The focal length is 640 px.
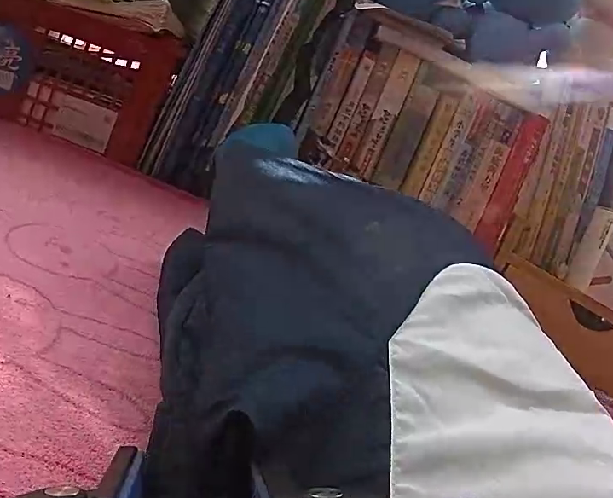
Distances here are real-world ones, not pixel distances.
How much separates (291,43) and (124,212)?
0.266 metres

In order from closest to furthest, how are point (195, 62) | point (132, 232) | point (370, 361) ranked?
point (370, 361)
point (132, 232)
point (195, 62)

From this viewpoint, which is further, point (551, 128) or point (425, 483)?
point (551, 128)

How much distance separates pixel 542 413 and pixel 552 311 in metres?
0.435

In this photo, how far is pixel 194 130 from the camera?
1.944 feet

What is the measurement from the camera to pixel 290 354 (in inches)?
7.27

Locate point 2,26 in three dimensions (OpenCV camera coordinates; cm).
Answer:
(-29.1, -22.9, 55.4)

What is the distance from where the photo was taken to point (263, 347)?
18.6 centimetres

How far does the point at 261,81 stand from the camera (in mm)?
595

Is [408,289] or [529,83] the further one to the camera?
[529,83]

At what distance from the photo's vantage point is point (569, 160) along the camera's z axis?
2.230 ft

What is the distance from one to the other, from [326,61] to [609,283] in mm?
371

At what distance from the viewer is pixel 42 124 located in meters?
0.570

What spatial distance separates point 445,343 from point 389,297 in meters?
0.028

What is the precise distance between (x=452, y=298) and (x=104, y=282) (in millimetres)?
160

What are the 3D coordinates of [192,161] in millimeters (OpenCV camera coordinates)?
(-107, -84, 596)

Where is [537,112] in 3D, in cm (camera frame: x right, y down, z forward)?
(24.1, -14.3, 62.0)

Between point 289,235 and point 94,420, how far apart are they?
4.69 inches

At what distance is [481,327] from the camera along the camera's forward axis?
25.5cm

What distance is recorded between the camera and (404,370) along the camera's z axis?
0.205 metres

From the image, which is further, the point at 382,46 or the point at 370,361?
the point at 382,46

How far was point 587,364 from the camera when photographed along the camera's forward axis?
639mm

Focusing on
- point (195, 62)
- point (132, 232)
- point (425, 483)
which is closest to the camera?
point (425, 483)
